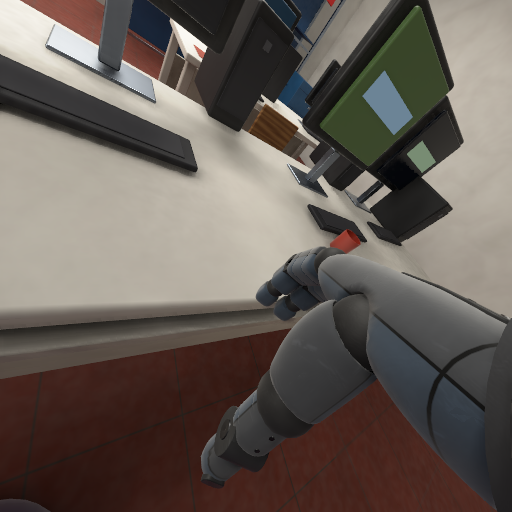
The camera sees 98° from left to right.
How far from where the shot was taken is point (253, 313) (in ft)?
1.771

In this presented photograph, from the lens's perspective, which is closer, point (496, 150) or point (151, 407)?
point (151, 407)

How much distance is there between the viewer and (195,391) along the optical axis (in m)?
0.998

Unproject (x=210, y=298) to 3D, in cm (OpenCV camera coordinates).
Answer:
(-8.8, 8.3, 43.1)

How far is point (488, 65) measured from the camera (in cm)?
273.9

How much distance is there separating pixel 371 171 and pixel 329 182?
28.0 cm

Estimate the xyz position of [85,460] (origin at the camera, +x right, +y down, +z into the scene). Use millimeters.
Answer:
(-540, 647, 702)

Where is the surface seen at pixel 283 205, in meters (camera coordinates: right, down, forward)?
(0.112, -0.206, 0.905)

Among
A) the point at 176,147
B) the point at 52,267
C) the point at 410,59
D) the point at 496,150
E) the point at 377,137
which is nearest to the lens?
the point at 52,267

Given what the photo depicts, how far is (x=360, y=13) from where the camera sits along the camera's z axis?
414.0 cm

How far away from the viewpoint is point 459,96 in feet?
9.592

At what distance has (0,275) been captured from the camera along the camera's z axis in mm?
271

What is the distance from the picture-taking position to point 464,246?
274.9 cm

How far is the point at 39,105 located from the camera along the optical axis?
1.397 ft

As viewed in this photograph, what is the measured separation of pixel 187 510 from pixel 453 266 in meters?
3.498

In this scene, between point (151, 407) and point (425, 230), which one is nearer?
point (151, 407)

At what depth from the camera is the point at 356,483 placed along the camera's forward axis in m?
1.192

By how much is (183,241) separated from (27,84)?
1.389 feet

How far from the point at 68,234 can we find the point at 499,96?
4.350m

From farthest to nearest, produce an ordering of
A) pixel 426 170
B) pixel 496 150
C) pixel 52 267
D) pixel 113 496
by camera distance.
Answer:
1. pixel 496 150
2. pixel 426 170
3. pixel 113 496
4. pixel 52 267

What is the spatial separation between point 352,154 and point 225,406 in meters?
1.436

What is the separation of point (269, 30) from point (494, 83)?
11.901 ft

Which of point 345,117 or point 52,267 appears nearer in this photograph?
point 52,267
